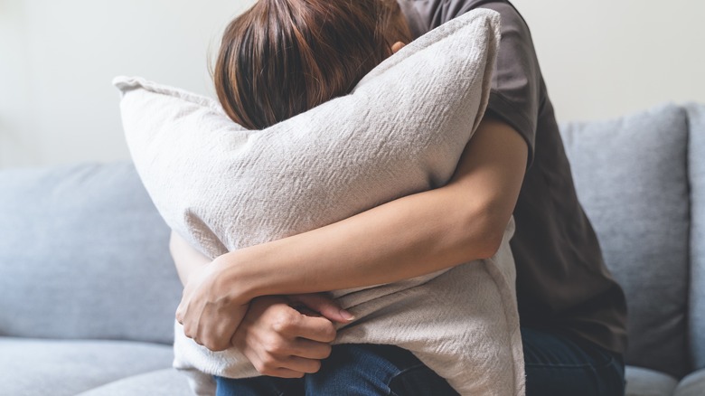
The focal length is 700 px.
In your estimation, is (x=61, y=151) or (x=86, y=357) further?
(x=61, y=151)

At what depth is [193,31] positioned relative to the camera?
1.96m

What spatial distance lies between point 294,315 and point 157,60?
1.44 metres

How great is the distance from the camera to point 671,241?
1.25 meters

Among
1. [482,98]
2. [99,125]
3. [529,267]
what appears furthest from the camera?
[99,125]

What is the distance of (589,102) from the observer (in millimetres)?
1544

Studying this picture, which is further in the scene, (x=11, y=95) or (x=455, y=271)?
(x=11, y=95)

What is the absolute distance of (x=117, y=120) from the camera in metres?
2.10

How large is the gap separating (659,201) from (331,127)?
78 centimetres

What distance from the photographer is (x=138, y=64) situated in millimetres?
2035

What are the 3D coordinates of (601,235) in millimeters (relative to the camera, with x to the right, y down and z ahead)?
(460, 69, 1303)

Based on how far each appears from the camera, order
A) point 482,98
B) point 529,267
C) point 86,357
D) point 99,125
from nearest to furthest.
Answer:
point 482,98
point 529,267
point 86,357
point 99,125

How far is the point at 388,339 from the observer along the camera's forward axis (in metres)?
0.74

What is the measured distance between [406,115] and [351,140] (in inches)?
2.5

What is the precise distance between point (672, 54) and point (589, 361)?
2.61 feet

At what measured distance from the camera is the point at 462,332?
73cm

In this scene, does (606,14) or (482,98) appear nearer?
(482,98)

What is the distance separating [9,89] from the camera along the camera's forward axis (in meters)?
2.23

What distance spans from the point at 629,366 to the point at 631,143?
41cm

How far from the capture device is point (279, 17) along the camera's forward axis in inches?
32.6

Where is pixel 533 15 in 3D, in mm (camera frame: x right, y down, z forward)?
(399, -401, 1553)

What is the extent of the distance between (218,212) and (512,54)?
1.33 ft

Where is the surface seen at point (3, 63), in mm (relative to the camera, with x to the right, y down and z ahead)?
(-1102, -424, 2225)
